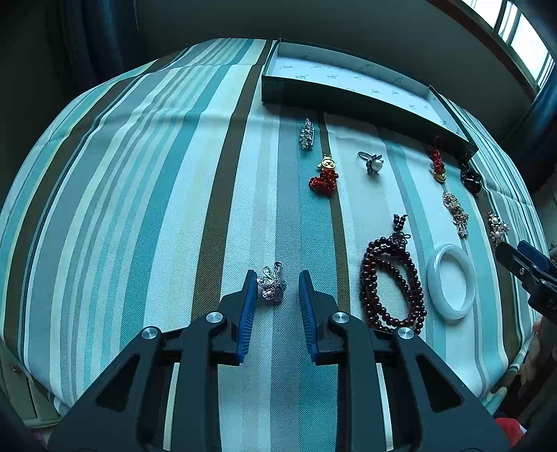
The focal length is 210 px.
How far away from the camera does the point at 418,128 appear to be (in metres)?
0.212

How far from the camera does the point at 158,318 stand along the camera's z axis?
110mm

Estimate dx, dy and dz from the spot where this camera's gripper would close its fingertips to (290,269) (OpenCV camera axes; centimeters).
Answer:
(0.8, -0.7, 0.5)

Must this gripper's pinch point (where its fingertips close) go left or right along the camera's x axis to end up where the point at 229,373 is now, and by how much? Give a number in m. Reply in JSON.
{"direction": "left", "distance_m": 0.028}

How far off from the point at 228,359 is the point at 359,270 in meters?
0.107

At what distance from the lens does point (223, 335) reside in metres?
0.071

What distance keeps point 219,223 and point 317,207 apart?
2.83 inches

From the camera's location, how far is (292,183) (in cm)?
16.7

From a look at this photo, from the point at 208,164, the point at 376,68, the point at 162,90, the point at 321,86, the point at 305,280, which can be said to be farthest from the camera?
the point at 376,68

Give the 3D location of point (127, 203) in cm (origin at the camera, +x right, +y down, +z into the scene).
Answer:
(-12.3, -1.9, 14.3)

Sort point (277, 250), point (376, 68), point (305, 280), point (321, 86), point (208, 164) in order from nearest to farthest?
point (305, 280)
point (277, 250)
point (208, 164)
point (321, 86)
point (376, 68)

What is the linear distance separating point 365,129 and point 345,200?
11.4 cm

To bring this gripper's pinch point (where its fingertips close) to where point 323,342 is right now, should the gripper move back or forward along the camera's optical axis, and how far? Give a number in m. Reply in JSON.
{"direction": "back", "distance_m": 0.062}

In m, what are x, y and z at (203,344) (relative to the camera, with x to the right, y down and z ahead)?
(-0.025, 0.040, 0.061)

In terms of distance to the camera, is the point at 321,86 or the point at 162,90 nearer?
the point at 321,86

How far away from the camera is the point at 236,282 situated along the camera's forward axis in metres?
0.127

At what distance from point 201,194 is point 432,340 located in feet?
0.699

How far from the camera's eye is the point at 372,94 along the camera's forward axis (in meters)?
0.270

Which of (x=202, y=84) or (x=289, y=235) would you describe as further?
(x=202, y=84)

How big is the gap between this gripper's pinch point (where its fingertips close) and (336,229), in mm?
57

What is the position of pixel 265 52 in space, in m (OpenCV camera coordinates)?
(-0.029, -0.376, 0.352)

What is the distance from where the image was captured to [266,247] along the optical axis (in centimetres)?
14.0

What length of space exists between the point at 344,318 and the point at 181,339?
64 mm

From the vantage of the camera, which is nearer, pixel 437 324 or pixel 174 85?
pixel 437 324

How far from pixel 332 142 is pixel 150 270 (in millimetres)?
191

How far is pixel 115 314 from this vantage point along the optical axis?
0.104 meters

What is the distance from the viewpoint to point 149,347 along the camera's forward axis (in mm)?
55
